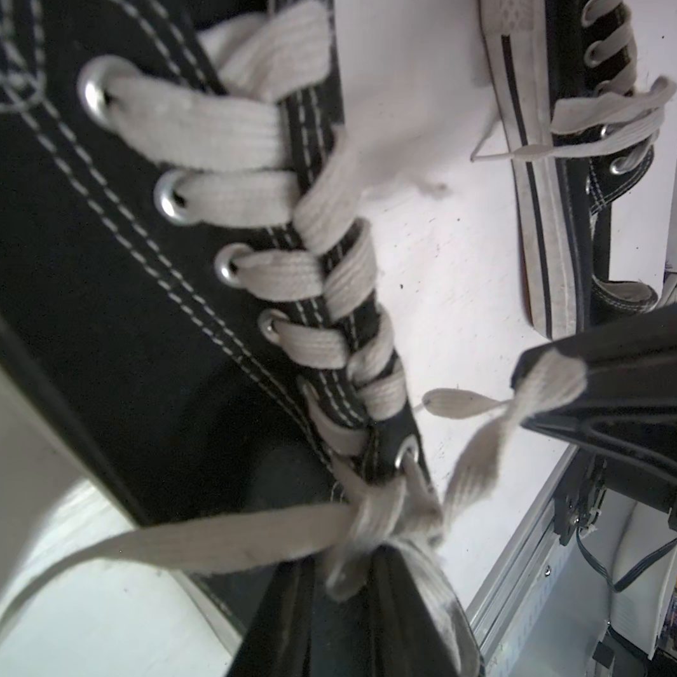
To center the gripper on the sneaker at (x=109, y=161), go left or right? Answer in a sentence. Horizontally, the sneaker at (x=109, y=161) is offset from the gripper to the left.
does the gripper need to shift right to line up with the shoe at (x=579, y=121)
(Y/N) Y
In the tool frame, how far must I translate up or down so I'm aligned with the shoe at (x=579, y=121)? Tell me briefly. Move the gripper 7.8 centimeters up.
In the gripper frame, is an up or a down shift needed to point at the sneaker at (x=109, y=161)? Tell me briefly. It's up in the gripper's frame.
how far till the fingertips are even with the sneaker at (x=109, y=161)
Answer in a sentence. Only counting the approach direction, the sneaker at (x=109, y=161) is forward of the fingertip plane by 0.8 centimeters.
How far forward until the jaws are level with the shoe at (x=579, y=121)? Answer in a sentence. The fingertips would come level with the shoe at (x=579, y=121) after a forward move of 13.1 centimeters.
